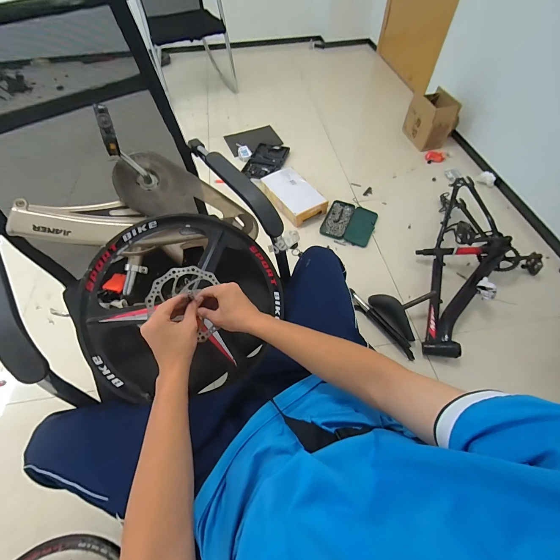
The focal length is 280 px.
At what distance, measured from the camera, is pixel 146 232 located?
61.9cm

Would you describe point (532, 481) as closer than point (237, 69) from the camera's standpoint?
Yes

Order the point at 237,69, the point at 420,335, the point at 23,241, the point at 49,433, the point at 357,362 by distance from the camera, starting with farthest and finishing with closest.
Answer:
the point at 237,69 → the point at 420,335 → the point at 23,241 → the point at 49,433 → the point at 357,362

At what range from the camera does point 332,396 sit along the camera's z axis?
45.0 centimetres

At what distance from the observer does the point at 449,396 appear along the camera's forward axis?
298 millimetres

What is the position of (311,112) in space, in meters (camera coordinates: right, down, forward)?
(0.230, -1.238, 2.093)

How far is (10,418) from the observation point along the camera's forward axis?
1.019 metres

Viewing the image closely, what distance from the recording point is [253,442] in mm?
413

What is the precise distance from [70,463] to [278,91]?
2.462 metres

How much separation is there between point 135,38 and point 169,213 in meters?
0.345

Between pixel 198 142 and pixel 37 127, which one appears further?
pixel 198 142

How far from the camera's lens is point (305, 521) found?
27.7cm

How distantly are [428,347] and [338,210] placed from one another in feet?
2.559

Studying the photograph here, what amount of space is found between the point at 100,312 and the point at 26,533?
878 mm

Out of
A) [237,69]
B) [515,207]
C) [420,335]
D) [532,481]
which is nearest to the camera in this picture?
[532,481]

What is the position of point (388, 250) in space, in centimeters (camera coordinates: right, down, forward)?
(51.9, -14.2, 135.0)

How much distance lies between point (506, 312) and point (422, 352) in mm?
407

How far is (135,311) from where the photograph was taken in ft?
1.912

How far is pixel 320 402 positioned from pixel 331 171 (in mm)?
1452

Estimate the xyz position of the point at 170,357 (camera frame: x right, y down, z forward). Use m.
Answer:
(-0.163, 0.115, 0.424)

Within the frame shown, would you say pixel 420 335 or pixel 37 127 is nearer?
pixel 37 127

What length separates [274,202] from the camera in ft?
4.908

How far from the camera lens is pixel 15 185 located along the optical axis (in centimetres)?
57.1
